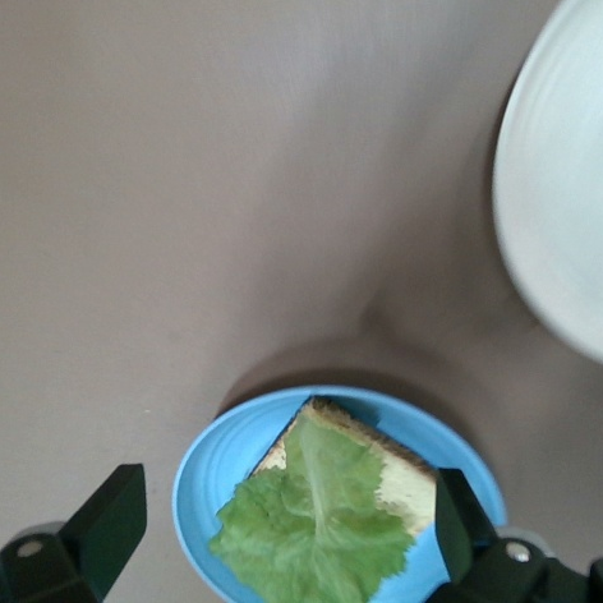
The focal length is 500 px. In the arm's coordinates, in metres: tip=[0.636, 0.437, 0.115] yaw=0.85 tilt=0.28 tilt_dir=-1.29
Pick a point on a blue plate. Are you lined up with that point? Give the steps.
Blue plate: at (229, 449)
Going straight down, the gripper lands at: (337, 333)
Offset right in the image ≈ -0.065 m
Offset up in the image ≈ -0.073 m
Image right, in the arm's axes = (cos(yaw), sin(yaw)) = (cos(0.85), sin(0.85)) = (0.660, 0.751)
Image up, in the arm's axes = (-sin(yaw), cos(yaw)) = (-0.751, 0.660)
Move = offset right * image right + offset up * image up = -0.065 * (0.660, 0.751) + (-0.073) * (-0.751, 0.660) = (0.012, -0.097) m
New position = tip + move = (0.636, 0.437) + (0.012, -0.097) = (0.648, 0.340) m
Length of the move = sqrt(0.012^2 + (-0.097)^2) = 0.098 m
Lined up (within 0.02 m)? 0.098 >= 0.02, so no
